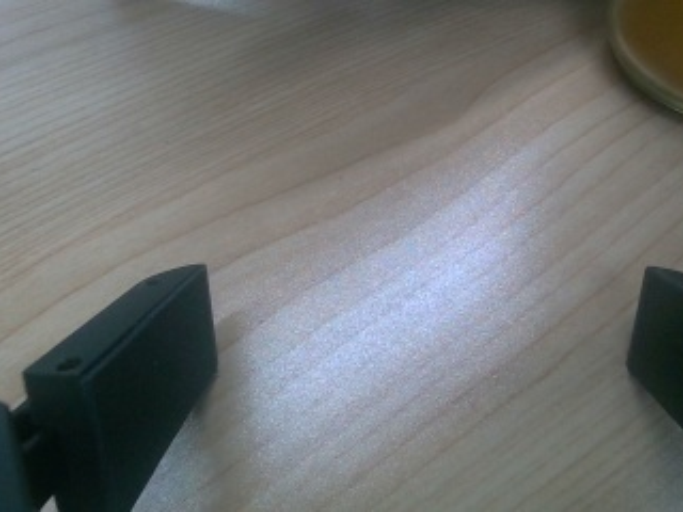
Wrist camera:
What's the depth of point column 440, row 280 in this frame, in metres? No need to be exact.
0.13 metres
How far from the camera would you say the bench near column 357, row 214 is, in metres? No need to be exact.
0.15 metres
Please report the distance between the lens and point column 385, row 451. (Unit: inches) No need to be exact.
4 inches
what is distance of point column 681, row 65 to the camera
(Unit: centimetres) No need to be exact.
15 centimetres
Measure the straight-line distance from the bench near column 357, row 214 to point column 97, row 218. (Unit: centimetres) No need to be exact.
8 centimetres
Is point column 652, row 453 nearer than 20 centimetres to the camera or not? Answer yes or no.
yes
